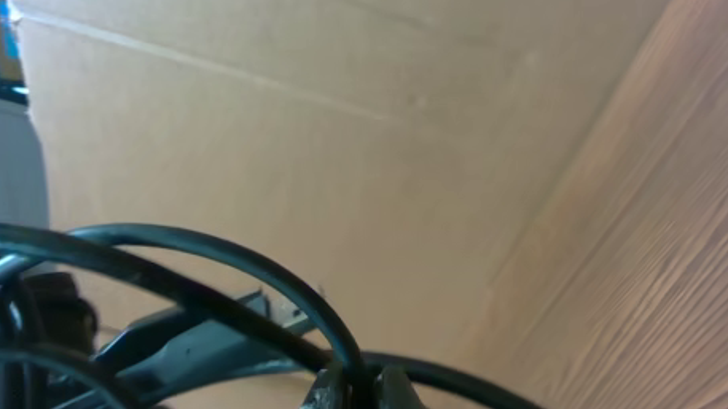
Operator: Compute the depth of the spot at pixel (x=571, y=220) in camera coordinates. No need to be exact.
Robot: approximately 642 millimeters
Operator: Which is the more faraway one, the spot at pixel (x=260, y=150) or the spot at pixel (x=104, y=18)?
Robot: the spot at pixel (x=260, y=150)
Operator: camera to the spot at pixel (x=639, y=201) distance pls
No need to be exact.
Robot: approximately 515 millimeters
